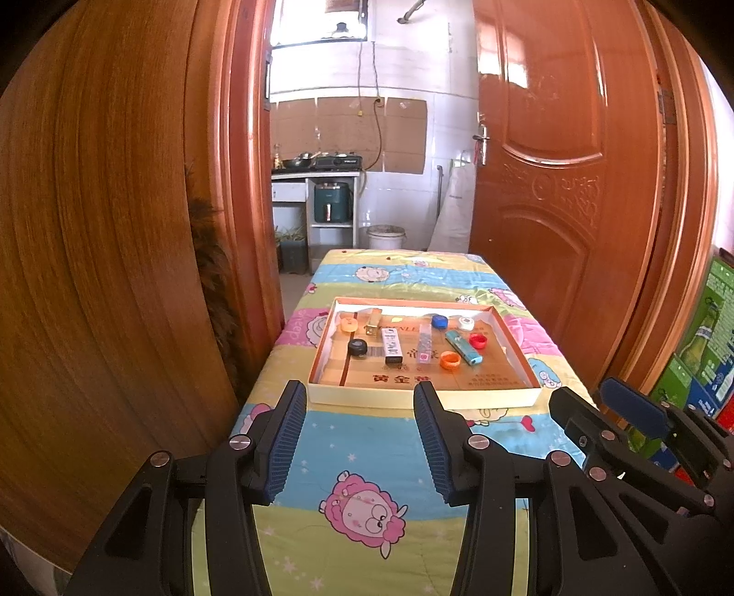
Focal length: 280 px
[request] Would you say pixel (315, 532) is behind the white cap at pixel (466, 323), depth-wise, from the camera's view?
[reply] No
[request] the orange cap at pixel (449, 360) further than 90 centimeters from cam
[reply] No
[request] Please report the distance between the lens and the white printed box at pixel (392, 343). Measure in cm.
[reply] 42.7 centimeters
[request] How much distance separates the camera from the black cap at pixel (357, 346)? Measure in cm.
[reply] 42.0 centimeters
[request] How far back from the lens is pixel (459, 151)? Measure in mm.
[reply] 1977 millimeters
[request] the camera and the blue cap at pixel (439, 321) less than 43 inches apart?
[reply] Yes
